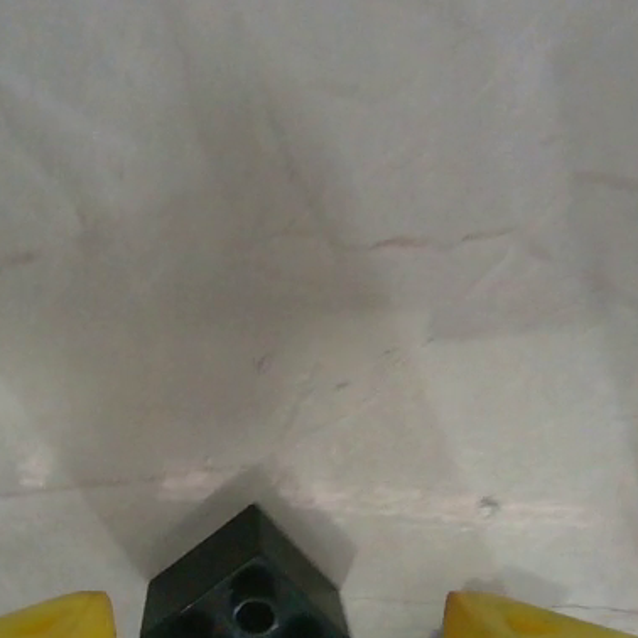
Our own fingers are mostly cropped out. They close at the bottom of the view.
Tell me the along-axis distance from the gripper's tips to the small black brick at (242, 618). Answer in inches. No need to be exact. 1 in
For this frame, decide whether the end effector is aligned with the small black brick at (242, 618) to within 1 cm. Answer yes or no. no
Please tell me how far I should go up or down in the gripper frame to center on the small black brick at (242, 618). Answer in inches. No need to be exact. 1 in down
